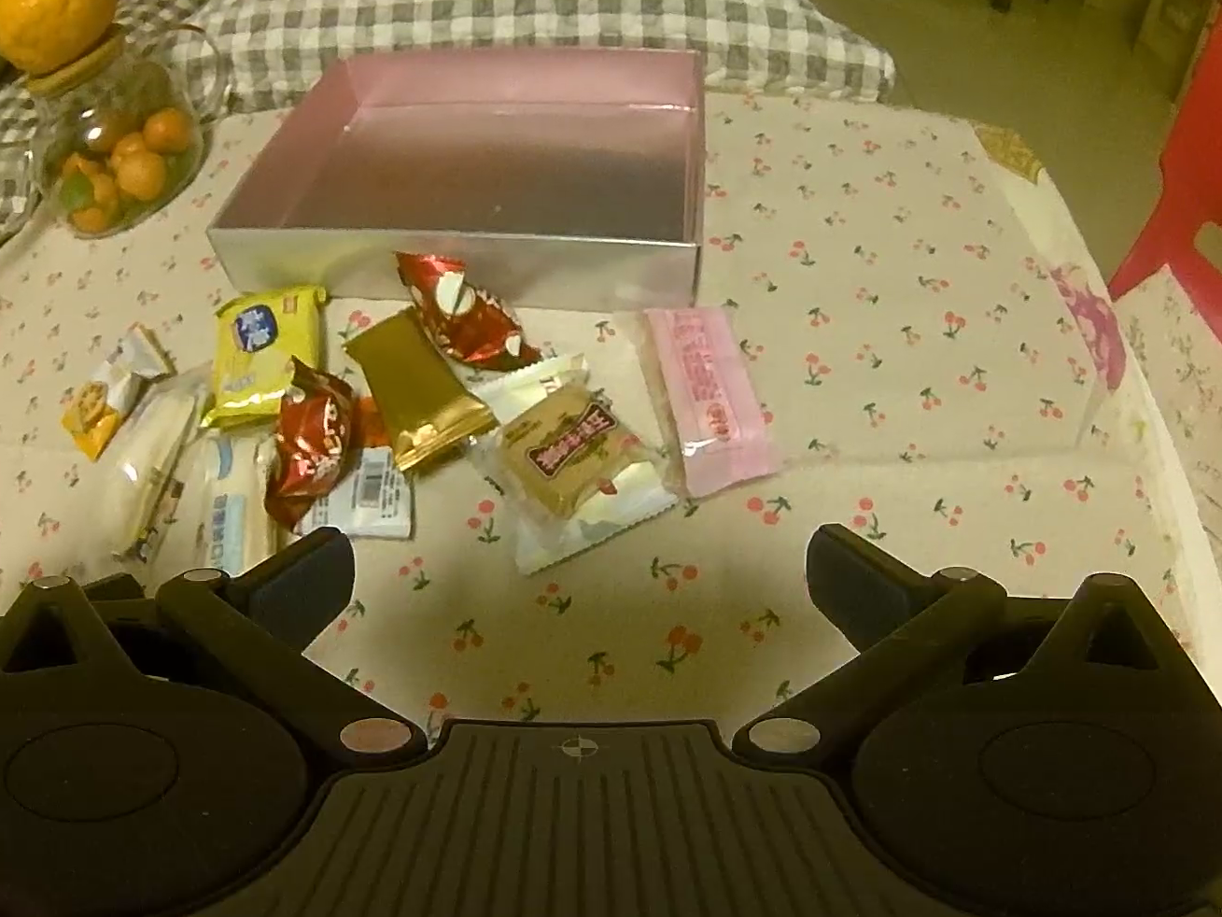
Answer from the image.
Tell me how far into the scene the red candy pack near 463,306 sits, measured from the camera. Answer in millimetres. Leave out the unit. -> 286
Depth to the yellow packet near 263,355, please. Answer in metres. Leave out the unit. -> 0.303
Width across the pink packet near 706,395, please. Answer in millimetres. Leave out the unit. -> 34
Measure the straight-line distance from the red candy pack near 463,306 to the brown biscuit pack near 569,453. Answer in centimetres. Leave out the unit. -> 8.2
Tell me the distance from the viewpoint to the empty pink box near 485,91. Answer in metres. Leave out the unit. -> 0.457
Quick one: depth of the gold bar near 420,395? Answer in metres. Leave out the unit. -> 0.277
